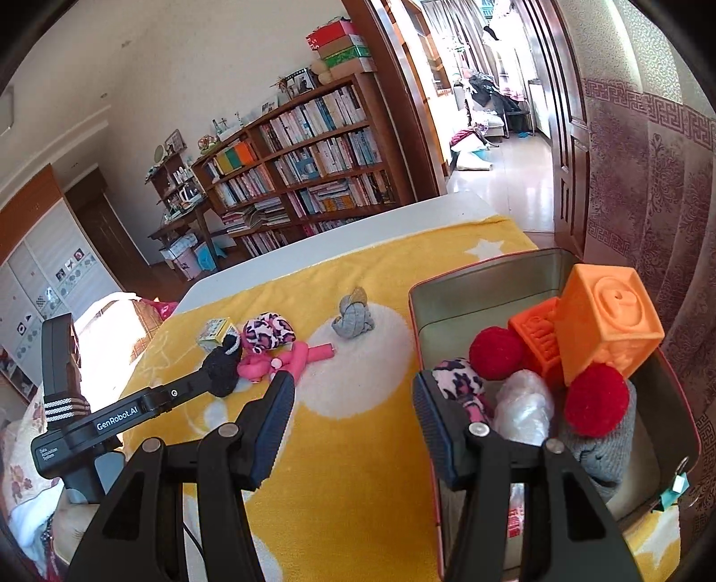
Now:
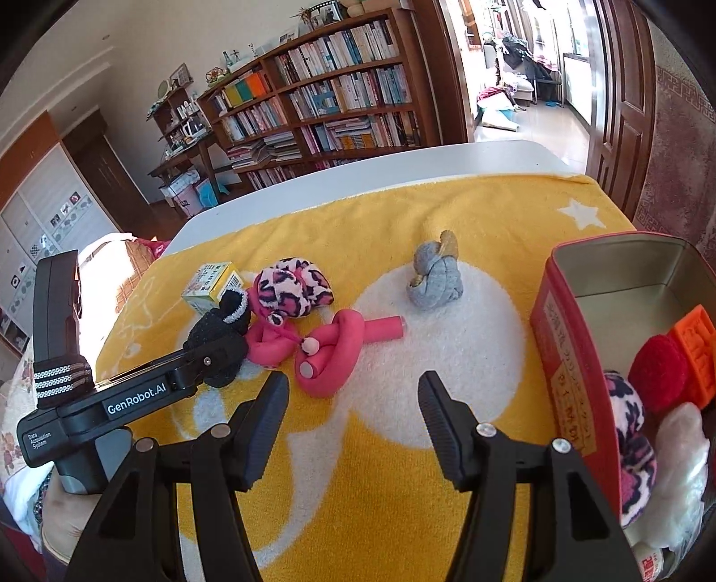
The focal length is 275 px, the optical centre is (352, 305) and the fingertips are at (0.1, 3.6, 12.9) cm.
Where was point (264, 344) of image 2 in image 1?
[251, 365]
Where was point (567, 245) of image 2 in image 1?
[425, 283]
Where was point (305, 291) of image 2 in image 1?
[275, 333]
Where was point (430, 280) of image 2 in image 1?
[345, 318]
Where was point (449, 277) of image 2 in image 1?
[357, 315]
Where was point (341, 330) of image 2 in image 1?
[293, 354]
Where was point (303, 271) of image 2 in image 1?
[273, 320]
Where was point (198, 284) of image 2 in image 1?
[207, 332]
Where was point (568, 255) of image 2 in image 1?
[431, 289]
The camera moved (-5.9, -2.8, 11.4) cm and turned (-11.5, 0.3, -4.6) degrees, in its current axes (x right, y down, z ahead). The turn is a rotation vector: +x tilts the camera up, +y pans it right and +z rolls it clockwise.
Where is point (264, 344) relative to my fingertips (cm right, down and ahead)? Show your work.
Same point in image 1: (251, 365)
Lens distortion: too large to triangulate
Estimated depth: about 19.1 cm
Right of the camera: about -6.4 cm
Down from the camera: about 2.8 cm
Offset = (right, down, depth) - fingertips = (-6.4, 2.8, 19.1) - (0.1, 3.6, 12.9) = (-6.5, -0.8, 6.2) cm
Between the fingers? no
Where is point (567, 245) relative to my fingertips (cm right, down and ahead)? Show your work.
Same point in image 1: (425, 283)
Lens distortion: too large to triangulate
Estimated depth: about 12.3 cm
Right of the camera: about 12.7 cm
Down from the camera: about -3.6 cm
Offset = (right, down, depth) - fingertips = (12.7, -3.6, 12.3) - (0.1, 3.6, 12.9) = (12.6, -7.2, -0.6) cm
Between the fingers? no
